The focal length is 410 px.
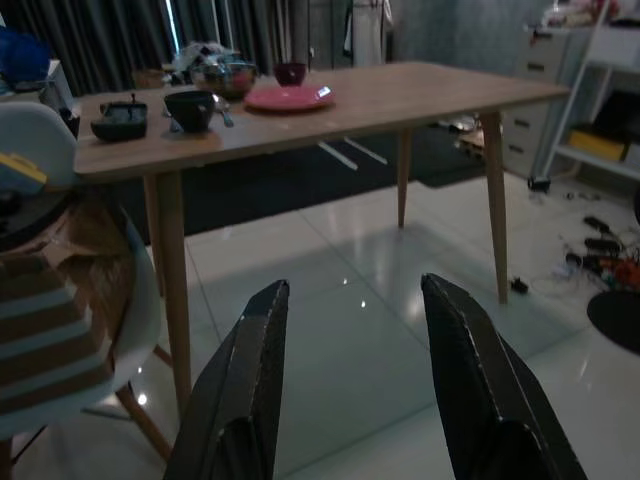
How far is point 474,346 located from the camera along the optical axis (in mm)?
77

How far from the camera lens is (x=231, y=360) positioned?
76mm

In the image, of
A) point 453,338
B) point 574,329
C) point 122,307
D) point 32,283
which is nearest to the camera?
point 453,338

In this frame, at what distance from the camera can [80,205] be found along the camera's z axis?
0.728m

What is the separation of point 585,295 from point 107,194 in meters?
1.504

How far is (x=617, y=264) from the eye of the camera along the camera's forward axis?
1.519m

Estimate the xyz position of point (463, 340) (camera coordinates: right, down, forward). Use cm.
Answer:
(2.7, 2.0, 8.0)

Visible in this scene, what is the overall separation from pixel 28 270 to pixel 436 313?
1.897 ft

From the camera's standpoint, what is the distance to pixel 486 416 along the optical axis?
7.0 cm

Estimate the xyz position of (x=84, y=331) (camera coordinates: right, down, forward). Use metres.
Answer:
(-0.340, 0.133, 0.580)

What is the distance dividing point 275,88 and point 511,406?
1.039 m

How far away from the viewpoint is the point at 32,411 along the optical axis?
603mm

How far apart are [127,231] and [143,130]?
221 mm

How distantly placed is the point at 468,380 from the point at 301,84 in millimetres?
1098

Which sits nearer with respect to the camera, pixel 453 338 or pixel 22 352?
pixel 453 338

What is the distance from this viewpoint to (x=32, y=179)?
78.7 centimetres

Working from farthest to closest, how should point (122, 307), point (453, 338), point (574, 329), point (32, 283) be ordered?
1. point (574, 329)
2. point (122, 307)
3. point (32, 283)
4. point (453, 338)

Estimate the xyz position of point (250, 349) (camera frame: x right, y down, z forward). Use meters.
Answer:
(-0.014, 0.021, 0.078)

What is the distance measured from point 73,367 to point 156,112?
584 mm

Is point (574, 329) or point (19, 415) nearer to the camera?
point (19, 415)

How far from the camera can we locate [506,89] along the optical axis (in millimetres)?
1017

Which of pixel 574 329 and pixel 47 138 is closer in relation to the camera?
pixel 47 138

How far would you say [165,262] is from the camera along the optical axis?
2.744 feet
